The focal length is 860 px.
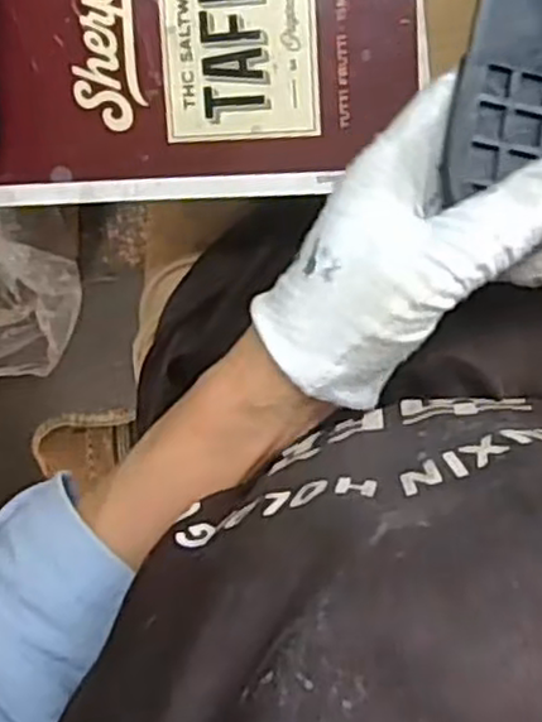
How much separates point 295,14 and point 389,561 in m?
0.260

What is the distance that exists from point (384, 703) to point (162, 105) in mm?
293

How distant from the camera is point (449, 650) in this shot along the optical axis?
0.616 feet

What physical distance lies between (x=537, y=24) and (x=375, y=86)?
0.101 m

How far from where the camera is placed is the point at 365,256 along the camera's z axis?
0.280 m

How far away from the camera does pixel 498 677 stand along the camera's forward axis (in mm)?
185

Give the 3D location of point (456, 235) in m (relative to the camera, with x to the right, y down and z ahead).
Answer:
(0.059, -0.041, 0.271)

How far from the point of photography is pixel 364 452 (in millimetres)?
280

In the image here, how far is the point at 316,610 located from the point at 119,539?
15.5 cm

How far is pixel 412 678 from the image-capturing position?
0.601 ft

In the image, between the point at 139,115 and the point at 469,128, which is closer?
the point at 469,128

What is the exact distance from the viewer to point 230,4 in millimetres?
374

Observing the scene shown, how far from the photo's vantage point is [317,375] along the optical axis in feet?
0.961

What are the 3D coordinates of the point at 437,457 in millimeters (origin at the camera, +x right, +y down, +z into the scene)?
(48, 27, 257)

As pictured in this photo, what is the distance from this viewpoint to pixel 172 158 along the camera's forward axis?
400 mm

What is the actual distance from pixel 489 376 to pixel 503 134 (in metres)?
0.116

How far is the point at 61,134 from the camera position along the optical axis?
15.82 inches

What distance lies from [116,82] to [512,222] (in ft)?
0.700

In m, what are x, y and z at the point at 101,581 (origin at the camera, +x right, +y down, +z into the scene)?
(-0.063, 0.080, 0.333)
